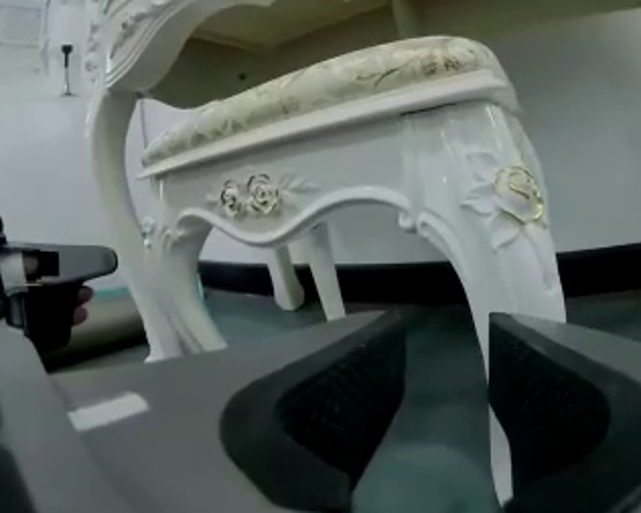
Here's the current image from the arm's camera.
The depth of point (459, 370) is 18.7 inches.
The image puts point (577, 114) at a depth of 13.8 inches.
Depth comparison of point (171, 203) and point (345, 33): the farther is point (345, 33).
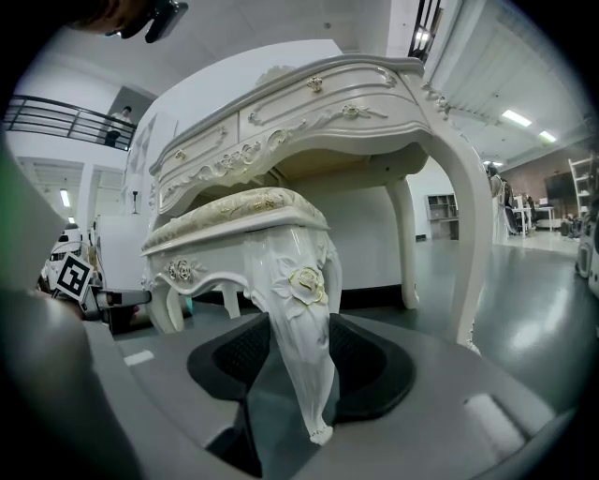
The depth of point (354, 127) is 7.2 inches.
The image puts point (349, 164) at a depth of 18.7 inches.
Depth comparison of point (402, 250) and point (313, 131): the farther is point (402, 250).
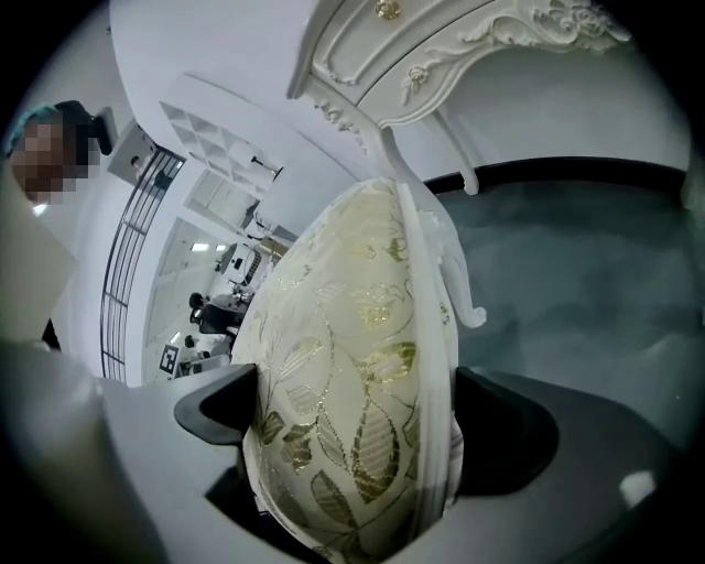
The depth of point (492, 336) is 15.8 inches.
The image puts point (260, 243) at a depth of 81.5 inches.
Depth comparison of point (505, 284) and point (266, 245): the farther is point (266, 245).
